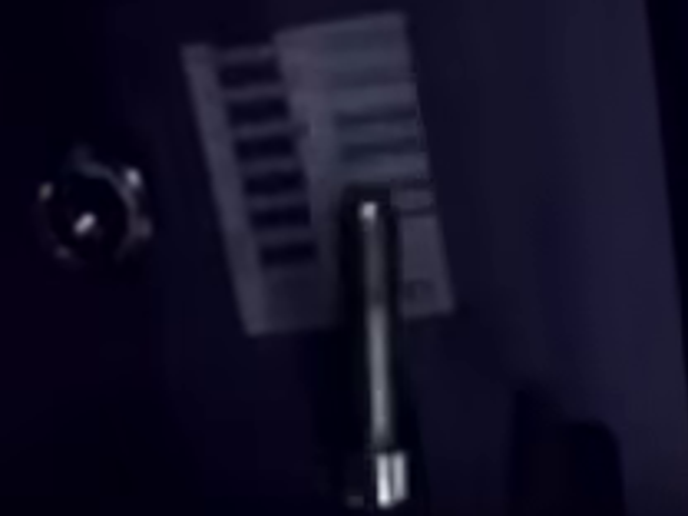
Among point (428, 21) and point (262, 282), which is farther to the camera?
point (262, 282)

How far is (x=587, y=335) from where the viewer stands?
0.668 ft

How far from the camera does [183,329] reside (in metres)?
0.217

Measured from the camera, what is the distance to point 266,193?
8.02 inches

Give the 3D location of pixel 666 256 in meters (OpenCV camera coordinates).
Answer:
(0.051, 0.000, 0.196)

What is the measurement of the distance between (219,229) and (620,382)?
7.1 centimetres

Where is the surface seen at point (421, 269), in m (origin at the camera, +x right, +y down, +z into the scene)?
(0.013, 0.002, 0.204)

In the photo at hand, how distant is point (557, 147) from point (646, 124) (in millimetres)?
14

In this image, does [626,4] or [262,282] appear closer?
[626,4]

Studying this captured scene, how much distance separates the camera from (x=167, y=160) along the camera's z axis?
0.673 feet

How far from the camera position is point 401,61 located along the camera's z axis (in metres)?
0.191

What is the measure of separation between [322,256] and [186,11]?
4.5 cm

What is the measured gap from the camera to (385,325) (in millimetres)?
201

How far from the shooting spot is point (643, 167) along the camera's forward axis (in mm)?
191

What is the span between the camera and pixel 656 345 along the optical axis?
0.202m

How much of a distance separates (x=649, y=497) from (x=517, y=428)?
0.028m

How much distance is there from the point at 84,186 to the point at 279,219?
0.106 ft

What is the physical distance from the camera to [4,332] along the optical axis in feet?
0.735

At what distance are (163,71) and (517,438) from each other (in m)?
0.080

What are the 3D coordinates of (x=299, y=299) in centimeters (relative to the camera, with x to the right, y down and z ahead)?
(-0.7, 0.7, 21.0)
